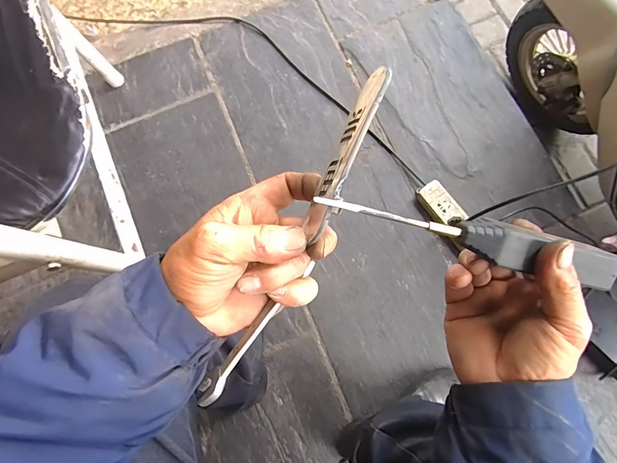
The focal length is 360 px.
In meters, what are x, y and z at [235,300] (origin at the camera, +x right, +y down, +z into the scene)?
(-0.048, 0.047, 0.248)

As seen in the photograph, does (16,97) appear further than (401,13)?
No

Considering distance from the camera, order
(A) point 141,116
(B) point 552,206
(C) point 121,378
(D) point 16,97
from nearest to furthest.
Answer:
(C) point 121,378 → (D) point 16,97 → (B) point 552,206 → (A) point 141,116

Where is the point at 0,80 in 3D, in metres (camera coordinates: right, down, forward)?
(-0.365, -0.181, 0.468)

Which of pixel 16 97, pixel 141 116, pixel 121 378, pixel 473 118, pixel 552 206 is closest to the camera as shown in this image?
pixel 121 378

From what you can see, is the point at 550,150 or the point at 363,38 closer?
the point at 363,38

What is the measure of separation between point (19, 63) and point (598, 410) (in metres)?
1.08

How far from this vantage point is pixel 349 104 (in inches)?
33.66

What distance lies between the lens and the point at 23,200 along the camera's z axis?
41.2 cm

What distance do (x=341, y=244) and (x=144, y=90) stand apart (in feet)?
1.97

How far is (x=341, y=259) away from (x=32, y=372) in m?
0.61

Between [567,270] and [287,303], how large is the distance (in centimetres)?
17.6

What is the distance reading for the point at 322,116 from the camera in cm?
83.3

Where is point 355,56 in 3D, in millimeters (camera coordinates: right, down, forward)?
(119, -429, 877)

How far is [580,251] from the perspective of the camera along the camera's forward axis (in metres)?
0.23

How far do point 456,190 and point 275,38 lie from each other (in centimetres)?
57.4

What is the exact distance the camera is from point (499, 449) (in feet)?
0.71

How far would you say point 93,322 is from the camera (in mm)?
228

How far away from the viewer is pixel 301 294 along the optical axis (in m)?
0.25

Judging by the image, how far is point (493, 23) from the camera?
1166mm

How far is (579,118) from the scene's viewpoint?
878 millimetres

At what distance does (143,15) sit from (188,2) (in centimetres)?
13.5

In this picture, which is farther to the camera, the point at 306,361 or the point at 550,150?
the point at 550,150
